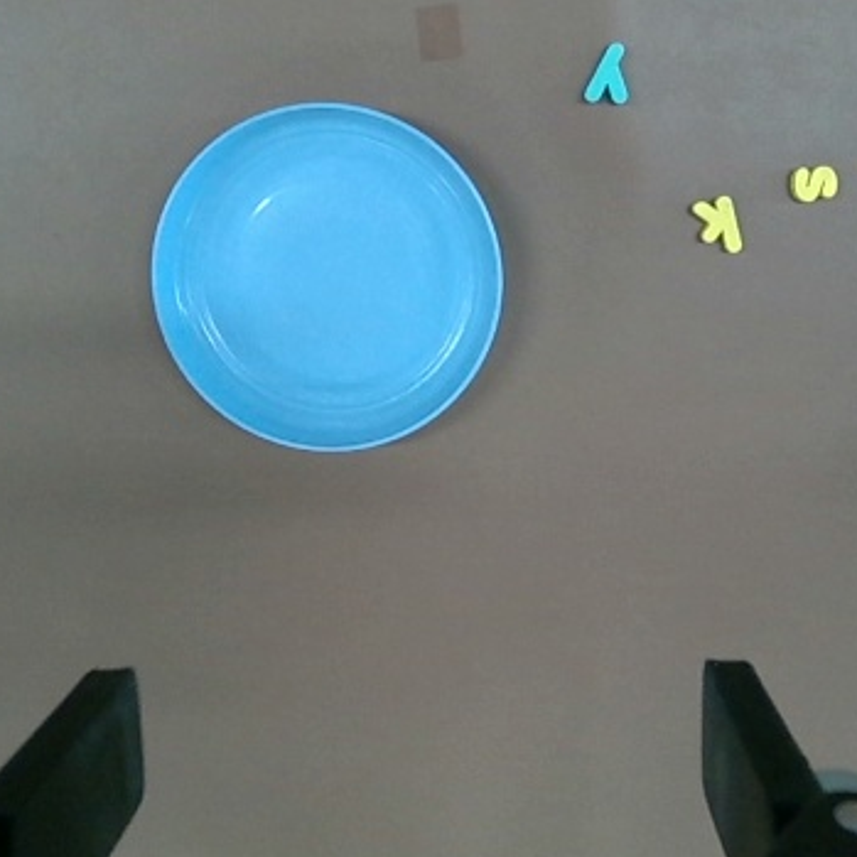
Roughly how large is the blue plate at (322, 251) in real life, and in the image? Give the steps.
Physical span ≈ 19.6 cm
Edges: (153, 277), (502, 277)
Span in the image = 502 - 153 = 349 px
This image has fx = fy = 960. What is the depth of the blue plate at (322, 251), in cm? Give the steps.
Depth = focal length × physical span / span in the image = 960 × 19.6 / 349 = 53.9 cm
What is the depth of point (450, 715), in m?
0.603
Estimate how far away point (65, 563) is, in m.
0.586
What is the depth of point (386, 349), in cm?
55.9
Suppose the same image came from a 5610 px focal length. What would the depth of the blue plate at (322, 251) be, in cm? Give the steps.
Depth = focal length × physical span / span in the image = 5610 × 19.6 / 349 = 315.1 cm
